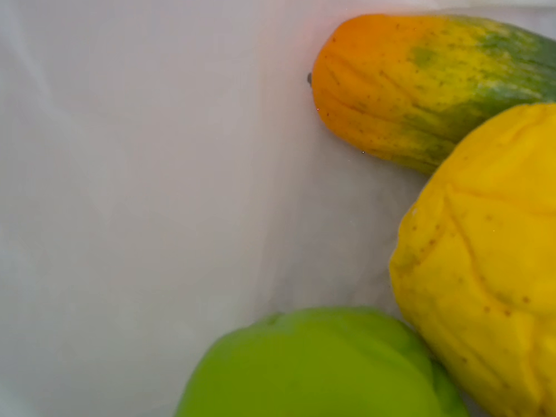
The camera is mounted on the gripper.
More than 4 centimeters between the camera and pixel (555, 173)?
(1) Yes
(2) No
1
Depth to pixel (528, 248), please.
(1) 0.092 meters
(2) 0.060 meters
2
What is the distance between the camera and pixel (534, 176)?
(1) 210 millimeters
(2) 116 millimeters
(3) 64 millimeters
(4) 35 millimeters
3
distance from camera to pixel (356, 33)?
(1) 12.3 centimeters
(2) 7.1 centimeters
1
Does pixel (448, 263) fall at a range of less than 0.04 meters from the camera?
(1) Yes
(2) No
2
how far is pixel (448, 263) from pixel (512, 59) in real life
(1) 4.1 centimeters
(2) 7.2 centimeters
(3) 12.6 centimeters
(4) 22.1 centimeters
2
